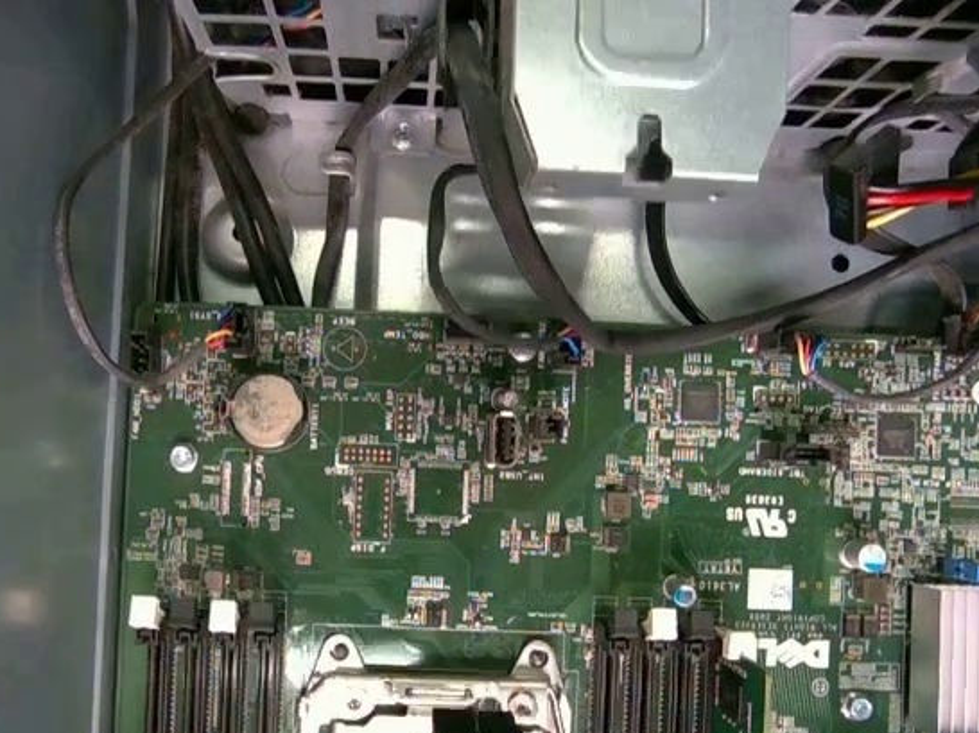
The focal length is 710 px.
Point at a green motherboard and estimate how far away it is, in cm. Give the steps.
Location: (658, 556)
Endpoints: (122, 581), (978, 581)
Size in the image = 978 − 122 = 856 px
True size ≈ 23.8 cm
Distance from the camera = focal length × true size ÷ size in the image = 710 × 23.8 ÷ 856 = 19.7 cm
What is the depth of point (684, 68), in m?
0.122
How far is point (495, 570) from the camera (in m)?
0.201
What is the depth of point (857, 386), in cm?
20.5
